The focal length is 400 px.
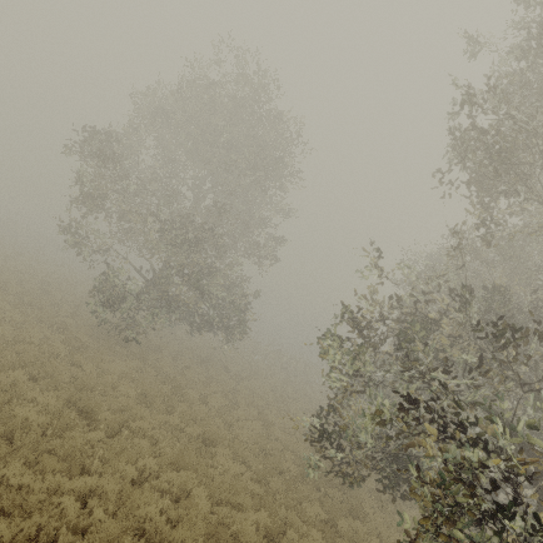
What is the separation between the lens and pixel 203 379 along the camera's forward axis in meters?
20.4

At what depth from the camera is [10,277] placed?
23896mm

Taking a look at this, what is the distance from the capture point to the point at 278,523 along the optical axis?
28.9 ft

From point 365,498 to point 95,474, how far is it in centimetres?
902

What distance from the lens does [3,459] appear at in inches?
302

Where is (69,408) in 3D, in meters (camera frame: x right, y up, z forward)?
(-5.56, -3.81, 11.52)

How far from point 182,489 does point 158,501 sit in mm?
1188

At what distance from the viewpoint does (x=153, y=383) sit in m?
16.1

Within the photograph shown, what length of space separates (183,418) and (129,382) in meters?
3.24

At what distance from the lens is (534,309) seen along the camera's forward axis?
10363mm

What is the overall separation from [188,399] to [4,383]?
6889 mm

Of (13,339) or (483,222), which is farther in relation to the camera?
(13,339)

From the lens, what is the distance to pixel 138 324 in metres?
18.6

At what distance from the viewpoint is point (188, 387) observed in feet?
60.1

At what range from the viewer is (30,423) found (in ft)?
29.9

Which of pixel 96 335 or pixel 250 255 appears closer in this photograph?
pixel 96 335

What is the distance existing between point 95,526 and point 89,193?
17.3 metres

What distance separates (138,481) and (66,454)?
174 cm

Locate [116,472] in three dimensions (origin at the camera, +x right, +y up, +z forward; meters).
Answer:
(-3.35, -4.40, 9.01)

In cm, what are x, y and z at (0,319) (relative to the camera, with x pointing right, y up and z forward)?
(-1016, -183, 1591)

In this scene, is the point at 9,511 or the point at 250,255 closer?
the point at 9,511

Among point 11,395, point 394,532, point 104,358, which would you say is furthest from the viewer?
point 104,358

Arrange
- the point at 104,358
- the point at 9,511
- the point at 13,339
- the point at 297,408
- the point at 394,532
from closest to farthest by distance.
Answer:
the point at 9,511 → the point at 394,532 → the point at 13,339 → the point at 104,358 → the point at 297,408
